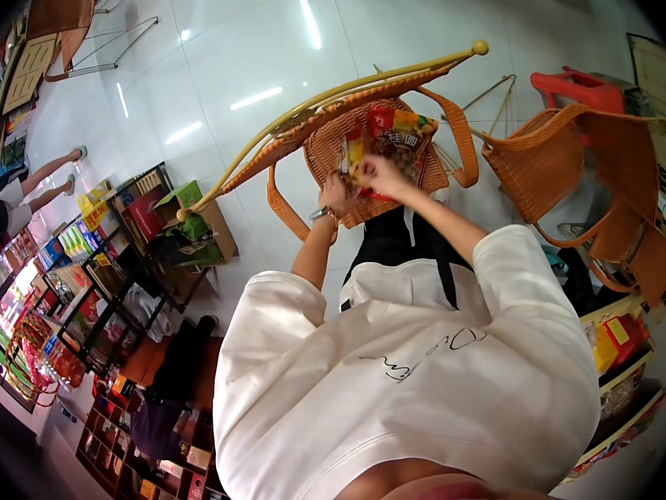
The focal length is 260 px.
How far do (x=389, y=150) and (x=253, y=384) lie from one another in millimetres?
672

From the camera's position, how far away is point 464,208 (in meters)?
1.241

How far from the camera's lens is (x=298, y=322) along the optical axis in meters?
0.324

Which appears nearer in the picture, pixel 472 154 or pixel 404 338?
pixel 404 338

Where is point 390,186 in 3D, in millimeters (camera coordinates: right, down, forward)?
(108, -119, 459)

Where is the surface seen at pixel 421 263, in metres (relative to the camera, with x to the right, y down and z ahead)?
(0.211, 0.033, 0.586)

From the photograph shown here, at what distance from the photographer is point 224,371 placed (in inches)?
9.71

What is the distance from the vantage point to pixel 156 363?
6.512ft

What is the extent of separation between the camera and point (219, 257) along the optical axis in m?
1.391

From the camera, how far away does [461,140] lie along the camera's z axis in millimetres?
506

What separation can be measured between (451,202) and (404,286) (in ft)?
2.946

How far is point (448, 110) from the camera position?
0.460 meters

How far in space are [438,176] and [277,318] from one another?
70.4 centimetres

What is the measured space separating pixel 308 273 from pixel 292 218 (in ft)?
0.961

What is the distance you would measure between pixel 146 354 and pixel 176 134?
7.350 feet

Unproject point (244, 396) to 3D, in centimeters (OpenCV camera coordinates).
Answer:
(-9.3, 15.3, 22.3)

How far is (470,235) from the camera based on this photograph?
1.333ft

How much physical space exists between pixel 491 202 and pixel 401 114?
0.902m

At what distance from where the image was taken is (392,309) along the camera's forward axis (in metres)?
0.441
